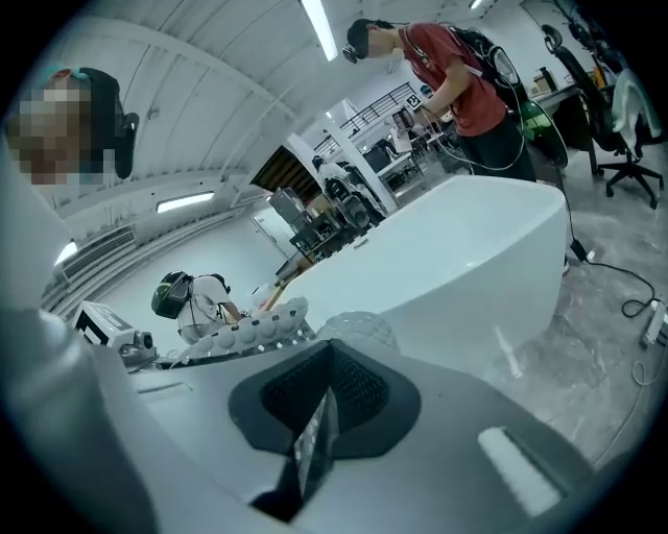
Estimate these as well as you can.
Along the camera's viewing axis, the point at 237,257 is 3.84 meters out.
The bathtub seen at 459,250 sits 0.36 meters from the camera.
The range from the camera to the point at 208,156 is 1.94 meters.
